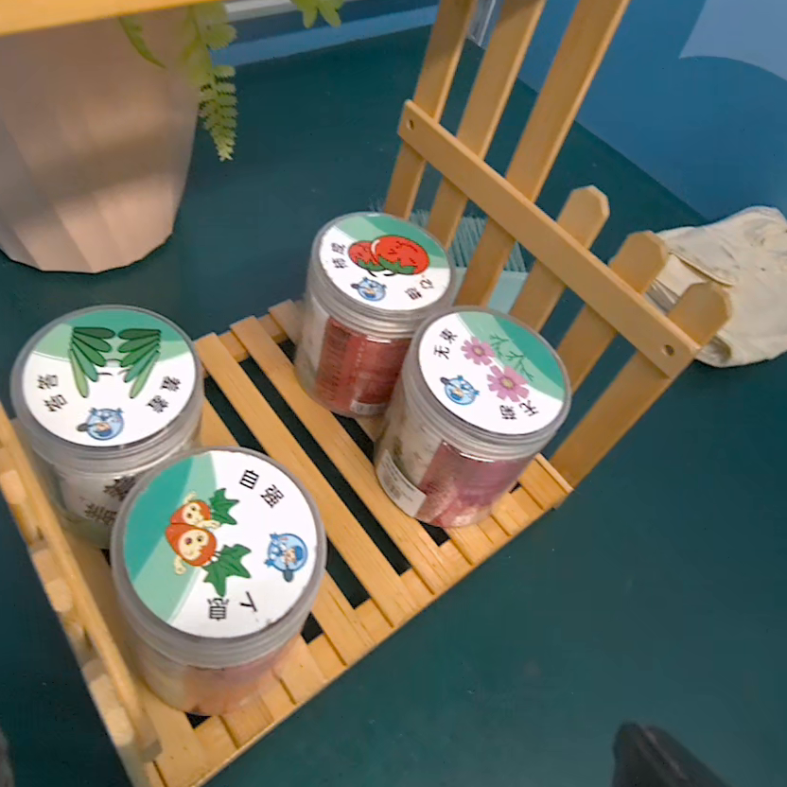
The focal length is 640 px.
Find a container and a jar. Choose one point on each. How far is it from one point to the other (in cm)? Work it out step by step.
Container: at (216, 536), depth ≈ 24.4 cm
Jar: at (379, 272), depth ≈ 34.0 cm
Gap across the image ≈ 13.2 cm
Depth gap = 34.0 - 24.4 = 9.6 cm
Total distance = √(gap across the image² + depth gap²) = √(13.2² + 9.6²) = 16.3 cm
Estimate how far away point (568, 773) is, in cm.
31.2
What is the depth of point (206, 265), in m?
0.469
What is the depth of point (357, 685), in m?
0.320
